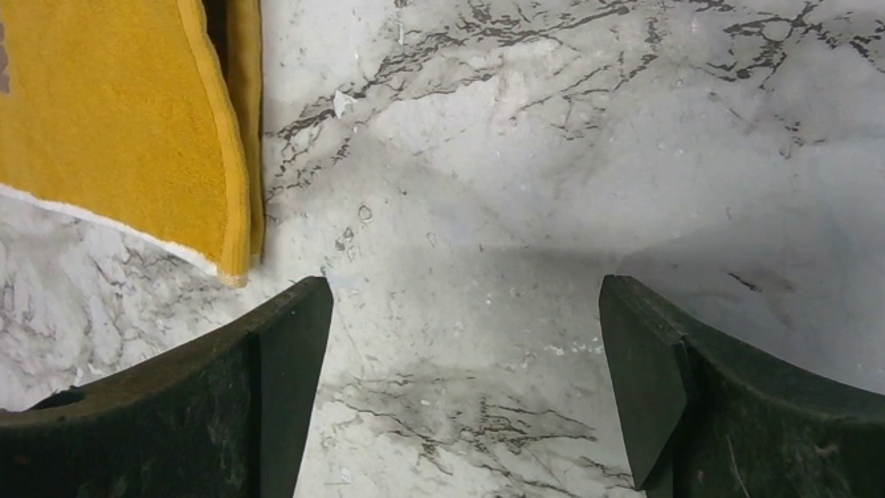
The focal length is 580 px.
To reach the yellow towel seen at (93, 115), the hand has to go left.
